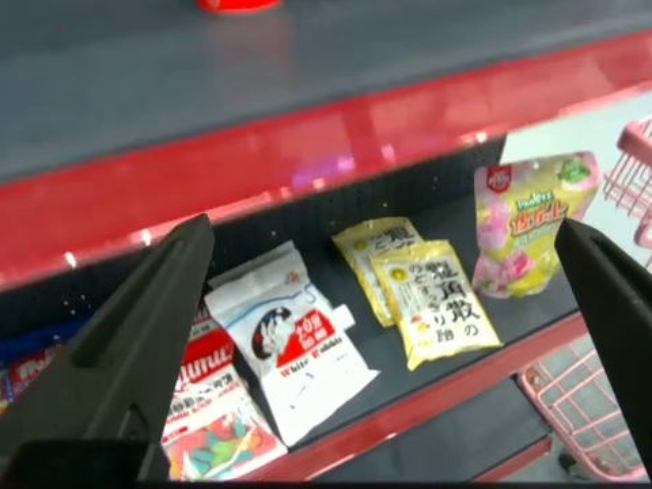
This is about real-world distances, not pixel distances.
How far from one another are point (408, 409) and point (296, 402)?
142 mm

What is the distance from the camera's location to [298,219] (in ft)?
2.227

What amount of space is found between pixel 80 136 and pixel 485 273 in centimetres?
53.8

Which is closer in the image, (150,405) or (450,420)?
(150,405)

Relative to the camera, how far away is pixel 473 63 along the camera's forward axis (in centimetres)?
24.4

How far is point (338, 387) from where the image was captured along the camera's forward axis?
541mm

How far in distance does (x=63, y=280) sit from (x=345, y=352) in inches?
14.60

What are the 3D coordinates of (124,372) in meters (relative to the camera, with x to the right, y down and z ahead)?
(-0.035, 0.022, 0.078)

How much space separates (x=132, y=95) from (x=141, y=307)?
186mm

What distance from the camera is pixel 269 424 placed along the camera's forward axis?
529 mm

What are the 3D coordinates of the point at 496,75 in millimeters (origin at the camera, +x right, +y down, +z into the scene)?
(97, -96, 248)

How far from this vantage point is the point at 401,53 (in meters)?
0.253

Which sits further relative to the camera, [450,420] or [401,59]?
[450,420]

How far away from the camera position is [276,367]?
1.761 ft

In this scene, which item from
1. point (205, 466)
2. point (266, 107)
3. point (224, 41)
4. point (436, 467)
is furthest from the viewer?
point (436, 467)

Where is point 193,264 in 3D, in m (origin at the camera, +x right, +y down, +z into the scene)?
(-0.033, 0.005, 0.114)

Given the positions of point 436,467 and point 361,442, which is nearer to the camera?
point 361,442

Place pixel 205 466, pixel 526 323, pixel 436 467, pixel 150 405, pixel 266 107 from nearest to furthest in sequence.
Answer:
pixel 150 405 → pixel 266 107 → pixel 205 466 → pixel 526 323 → pixel 436 467

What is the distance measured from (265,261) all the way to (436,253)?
0.842 feet

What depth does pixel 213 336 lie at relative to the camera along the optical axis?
0.567 metres

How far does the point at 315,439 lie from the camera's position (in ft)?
1.696

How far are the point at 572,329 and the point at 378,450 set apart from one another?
1.497 feet

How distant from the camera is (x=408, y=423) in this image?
0.564 m
